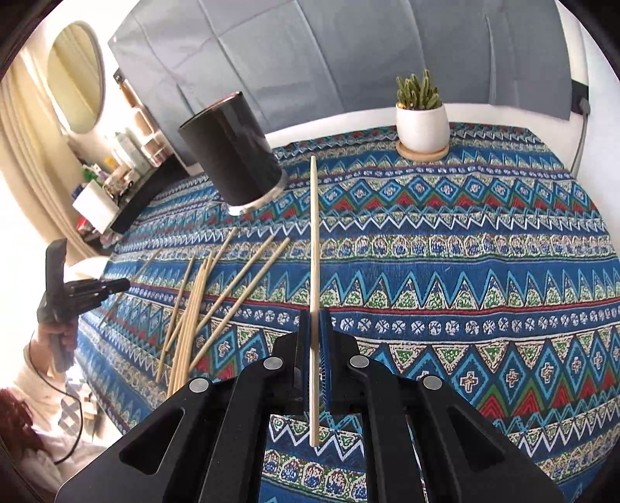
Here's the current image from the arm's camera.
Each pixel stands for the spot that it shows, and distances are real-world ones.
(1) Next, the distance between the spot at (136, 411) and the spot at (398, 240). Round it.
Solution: ~0.37 metres
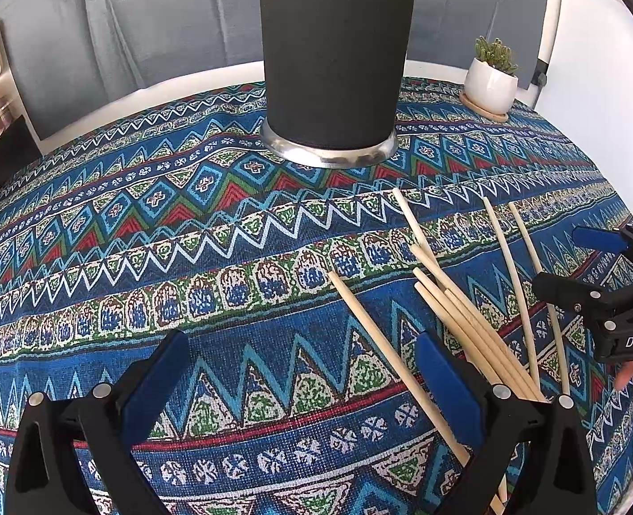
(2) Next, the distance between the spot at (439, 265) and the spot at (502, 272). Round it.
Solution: ~0.05 metres
